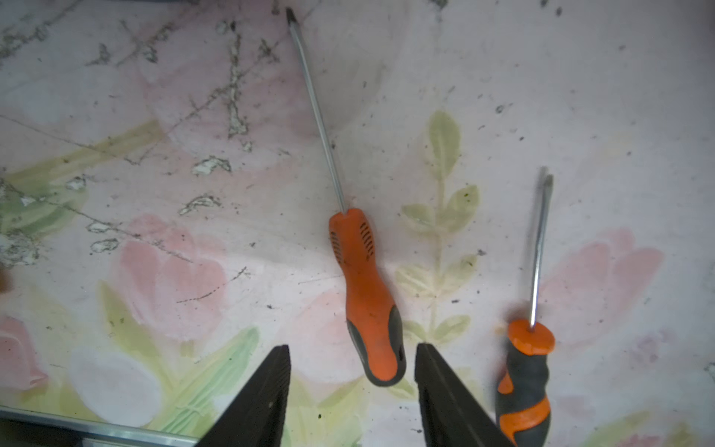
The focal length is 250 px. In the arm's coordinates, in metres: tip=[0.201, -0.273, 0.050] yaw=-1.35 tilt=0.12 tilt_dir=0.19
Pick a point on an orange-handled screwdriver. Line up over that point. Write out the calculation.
Orange-handled screwdriver: pixel (367, 302)
Where the gripper would land: (353, 322)
Gap right in the picture ~ 0.007 m
Gap up in the picture ~ 0.009 m
Picture right, in the arm's axes = (cos(yaw), sin(yaw)) = (cos(-1.35), sin(-1.35)) = (0.219, -0.976)
Picture up, in the arm's axes = (-sin(yaw), cos(yaw)) = (0.976, 0.219)
Move = gap right * picture right + gap up * picture up = 0.007 * (0.219, -0.976) + 0.009 * (0.976, 0.219) = (0.010, -0.005) m
Goal = tip + move = (0.201, -0.273) + (0.010, -0.005) = (0.211, -0.278) m
Length of the move = sqrt(0.010**2 + (-0.005)**2) = 0.011 m
Lined up before the move (within 0.02 m)? 0.011 < 0.02, so yes
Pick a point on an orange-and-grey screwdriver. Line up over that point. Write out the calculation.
Orange-and-grey screwdriver: pixel (528, 371)
Where the gripper would land: (353, 322)
Gap right in the picture ~ 0.089 m
Gap up in the picture ~ -0.031 m
Picture right, in the arm's axes = (cos(yaw), sin(yaw)) = (cos(-1.35), sin(-1.35)) = (0.219, -0.976)
Picture up, in the arm's axes = (-sin(yaw), cos(yaw)) = (0.976, 0.219)
Move = gap right * picture right + gap up * picture up = 0.089 * (0.219, -0.976) + (-0.031) * (0.976, 0.219) = (-0.011, -0.094) m
Goal = tip + move = (0.201, -0.273) + (-0.011, -0.094) = (0.190, -0.367) m
Length of the move = sqrt((-0.011)**2 + (-0.094)**2) = 0.095 m
Lined up before the move (within 0.02 m)? 0.095 >= 0.02, so no
